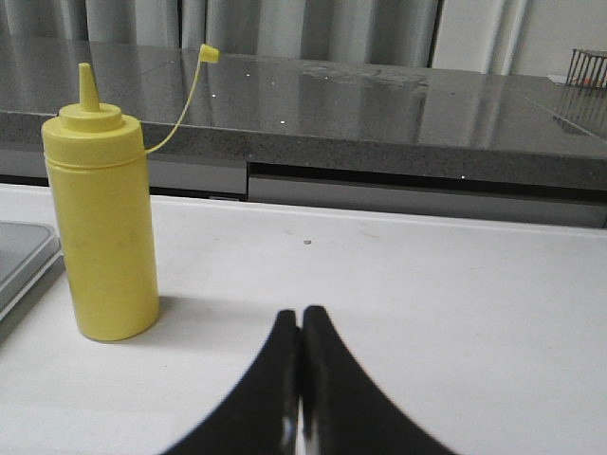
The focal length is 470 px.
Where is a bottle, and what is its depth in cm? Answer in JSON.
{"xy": [96, 156], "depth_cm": 29.3}
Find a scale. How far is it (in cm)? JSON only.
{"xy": [30, 248], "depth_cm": 40.4}
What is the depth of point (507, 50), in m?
1.070
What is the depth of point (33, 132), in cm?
57.5
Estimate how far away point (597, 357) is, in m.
0.379
